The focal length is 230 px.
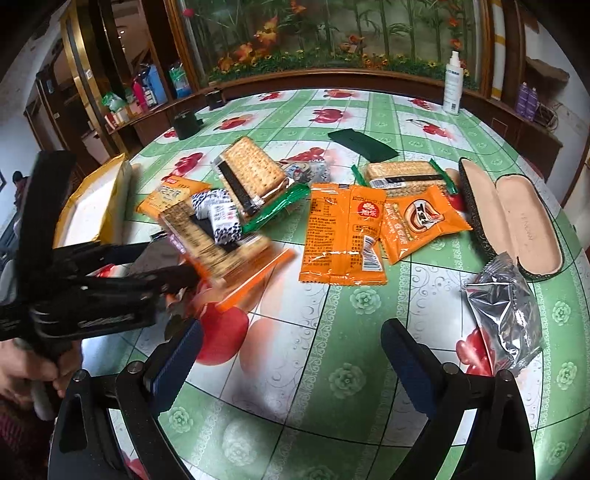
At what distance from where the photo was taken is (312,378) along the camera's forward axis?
12.6cm

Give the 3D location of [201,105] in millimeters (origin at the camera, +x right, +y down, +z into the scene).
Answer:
(-622, -1024, 1223)

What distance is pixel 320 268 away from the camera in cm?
16.8

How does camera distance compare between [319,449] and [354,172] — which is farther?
[354,172]

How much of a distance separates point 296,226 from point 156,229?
175 mm

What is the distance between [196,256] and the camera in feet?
0.508

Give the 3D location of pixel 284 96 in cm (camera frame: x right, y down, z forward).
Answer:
(-1.8, -43.0, 51.0)

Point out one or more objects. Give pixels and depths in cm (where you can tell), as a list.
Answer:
- dark green cloth (361, 144): 26.7 cm
- white spray bottle (453, 89)
- flat orange sachet (343, 233): 17.0 cm
- brown emblem (420, 218): 17.1 cm
- open glasses case (513, 218)

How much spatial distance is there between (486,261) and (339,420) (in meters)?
0.180

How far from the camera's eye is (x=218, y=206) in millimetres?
170

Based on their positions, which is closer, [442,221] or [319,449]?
[319,449]

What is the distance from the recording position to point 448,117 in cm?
35.1

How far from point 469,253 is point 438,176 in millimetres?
91

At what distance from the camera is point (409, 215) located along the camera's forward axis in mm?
175

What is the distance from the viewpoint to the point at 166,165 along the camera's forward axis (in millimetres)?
358

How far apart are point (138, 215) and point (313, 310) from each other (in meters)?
0.280

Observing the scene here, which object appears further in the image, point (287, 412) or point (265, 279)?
point (265, 279)

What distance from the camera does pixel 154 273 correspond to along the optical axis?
136 millimetres
